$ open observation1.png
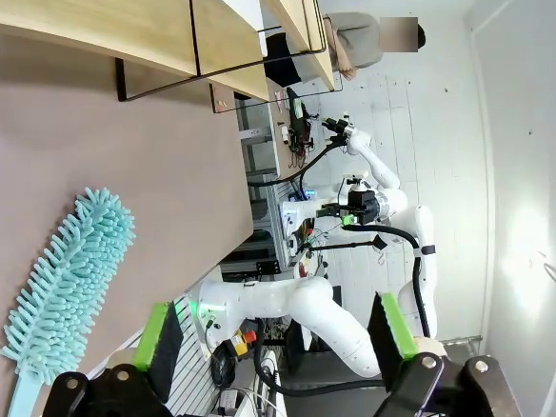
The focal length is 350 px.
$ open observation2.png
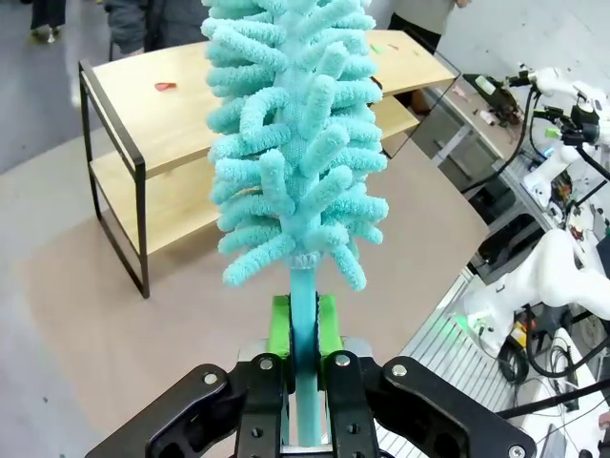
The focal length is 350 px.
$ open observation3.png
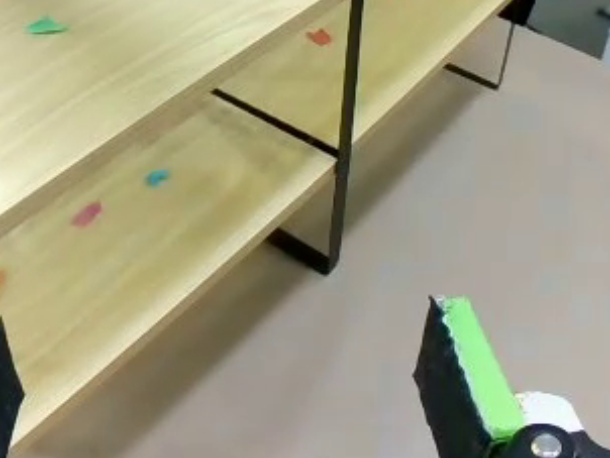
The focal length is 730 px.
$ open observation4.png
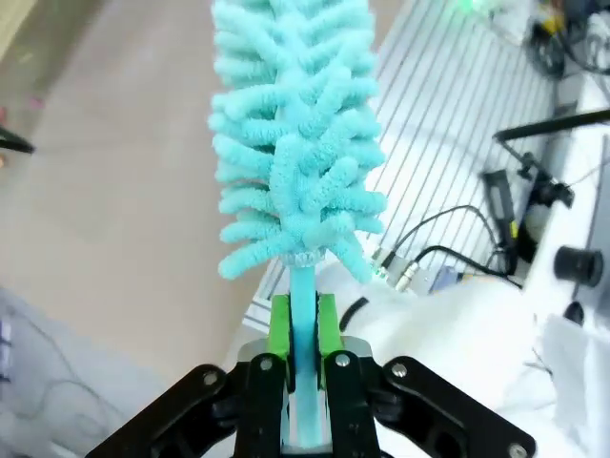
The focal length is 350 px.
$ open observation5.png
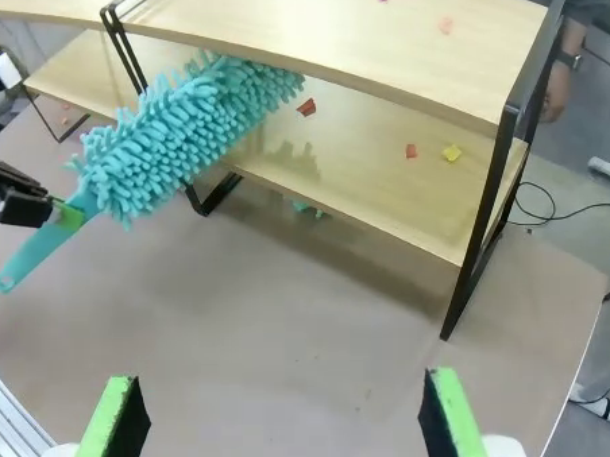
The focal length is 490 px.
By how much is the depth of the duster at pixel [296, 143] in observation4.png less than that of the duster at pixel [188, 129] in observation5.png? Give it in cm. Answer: 36.6
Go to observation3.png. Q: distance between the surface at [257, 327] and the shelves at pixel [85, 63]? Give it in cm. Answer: 35.8
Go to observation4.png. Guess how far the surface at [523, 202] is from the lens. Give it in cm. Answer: 71.1
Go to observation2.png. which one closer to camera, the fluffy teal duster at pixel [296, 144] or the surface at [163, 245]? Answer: fluffy teal duster at pixel [296, 144]
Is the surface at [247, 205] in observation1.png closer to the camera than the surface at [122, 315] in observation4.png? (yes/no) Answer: no
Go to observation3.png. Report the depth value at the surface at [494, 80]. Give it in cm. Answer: 99.3
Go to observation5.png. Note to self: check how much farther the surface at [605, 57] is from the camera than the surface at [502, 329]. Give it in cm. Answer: 171.1
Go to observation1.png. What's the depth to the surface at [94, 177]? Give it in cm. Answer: 48.0
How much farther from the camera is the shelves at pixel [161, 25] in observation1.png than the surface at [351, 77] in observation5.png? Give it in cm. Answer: 5.9
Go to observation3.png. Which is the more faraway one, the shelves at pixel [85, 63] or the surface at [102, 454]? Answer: surface at [102, 454]
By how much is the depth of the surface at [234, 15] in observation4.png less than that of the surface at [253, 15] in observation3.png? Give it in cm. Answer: 36.5
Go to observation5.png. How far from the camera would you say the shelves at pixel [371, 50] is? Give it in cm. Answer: 36.1
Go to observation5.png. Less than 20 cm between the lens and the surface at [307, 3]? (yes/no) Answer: no
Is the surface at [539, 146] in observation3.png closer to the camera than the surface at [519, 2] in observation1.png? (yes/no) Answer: yes
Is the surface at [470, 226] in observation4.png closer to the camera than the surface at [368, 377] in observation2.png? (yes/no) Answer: no
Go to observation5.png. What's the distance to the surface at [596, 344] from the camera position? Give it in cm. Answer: 141.1
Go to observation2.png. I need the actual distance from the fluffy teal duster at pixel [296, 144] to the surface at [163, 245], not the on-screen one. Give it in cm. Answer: 41.5
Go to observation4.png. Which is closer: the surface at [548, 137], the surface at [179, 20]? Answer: surface at [179, 20]
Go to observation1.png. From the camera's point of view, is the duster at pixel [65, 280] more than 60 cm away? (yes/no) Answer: no
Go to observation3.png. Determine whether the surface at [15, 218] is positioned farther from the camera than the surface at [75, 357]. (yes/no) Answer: no
